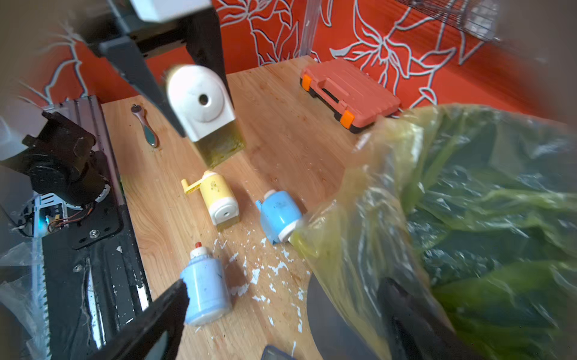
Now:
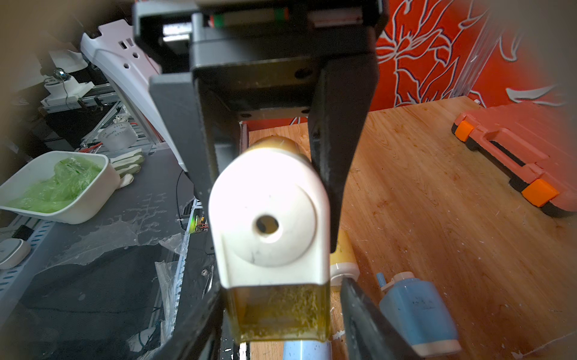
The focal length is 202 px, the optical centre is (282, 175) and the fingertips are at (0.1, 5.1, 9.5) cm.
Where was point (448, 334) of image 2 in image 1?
[295, 217]
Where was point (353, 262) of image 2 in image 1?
[230, 195]
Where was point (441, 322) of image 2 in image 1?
[291, 212]
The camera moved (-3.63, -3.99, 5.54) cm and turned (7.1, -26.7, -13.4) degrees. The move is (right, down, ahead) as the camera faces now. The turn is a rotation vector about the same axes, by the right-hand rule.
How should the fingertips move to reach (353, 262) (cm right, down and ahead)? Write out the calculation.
In image 1: (230, 195)
Lens distortion: small, but non-square pixels can throw off triangulation
Estimated depth: about 27.1 cm
Right of the camera: about 9.6 cm
Down from the camera: about 10.9 cm
Offset = (right, down, depth) - fingertips = (9.6, 10.9, 27.1) - (0.1, 5.1, 9.5) = (9.5, 5.8, 17.6) cm
Would closing now pinch that exact spot? no
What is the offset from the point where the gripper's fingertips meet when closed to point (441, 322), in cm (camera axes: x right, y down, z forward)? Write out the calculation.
In image 1: (291, 212)
Lens distortion: small, but non-square pixels can throw off triangulation
Estimated depth: about 22.1 cm
Right of the camera: about 17.4 cm
Down from the camera: about 15.0 cm
Offset = (right, down, depth) - fingertips = (17.4, 15.0, 22.1) - (0.1, 5.1, 9.5) = (17.3, 9.9, 12.6) cm
Would closing now pinch that exact spot? no
